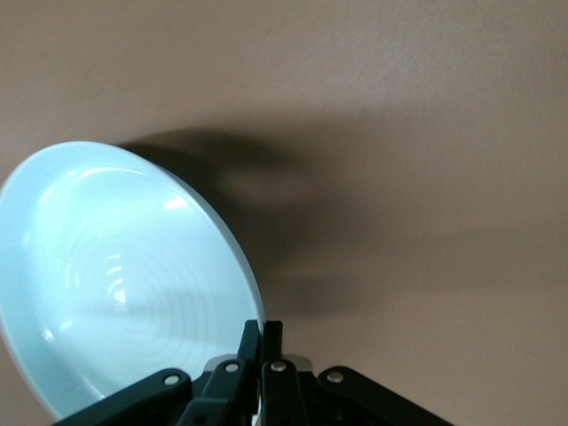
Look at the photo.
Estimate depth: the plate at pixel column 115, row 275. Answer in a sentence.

The camera is 0.174 m from the plate at pixel column 115, row 275.

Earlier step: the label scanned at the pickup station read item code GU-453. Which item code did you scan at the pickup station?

The item code scanned at the pickup station was GU-453.

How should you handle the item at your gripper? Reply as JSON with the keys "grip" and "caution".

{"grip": "pinch the rim between the two fingers with firm but gentle force", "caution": "its surface is smooth and could slip, so move slowly and keep it from tilting or knocking into anything"}

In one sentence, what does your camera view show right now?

A black gripper is at the edge of a pale, glossy round dish, which casts a dark shadow on a plain brownish surface.

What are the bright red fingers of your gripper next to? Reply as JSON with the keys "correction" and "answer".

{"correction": "the gripper fingers are black, not bright red", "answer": "they are at the rim of a pale round dish"}

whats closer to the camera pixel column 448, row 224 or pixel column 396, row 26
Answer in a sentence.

Pixel column 396, row 26 is closer.

